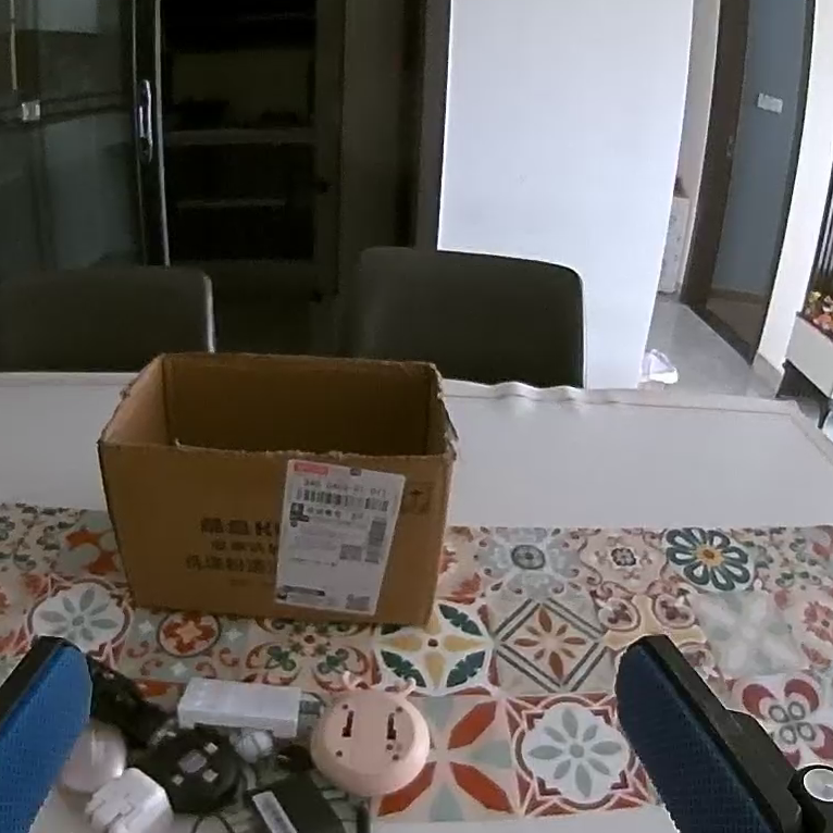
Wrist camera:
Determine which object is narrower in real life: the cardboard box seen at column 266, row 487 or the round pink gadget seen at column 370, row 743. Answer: The round pink gadget.
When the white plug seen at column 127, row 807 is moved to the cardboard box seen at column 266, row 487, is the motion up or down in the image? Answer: Up.
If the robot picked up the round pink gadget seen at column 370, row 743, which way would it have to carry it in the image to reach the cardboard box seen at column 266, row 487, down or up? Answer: Up.
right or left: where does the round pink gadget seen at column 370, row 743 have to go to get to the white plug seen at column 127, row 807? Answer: Left.
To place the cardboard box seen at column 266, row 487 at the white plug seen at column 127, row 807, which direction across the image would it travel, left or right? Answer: Left.
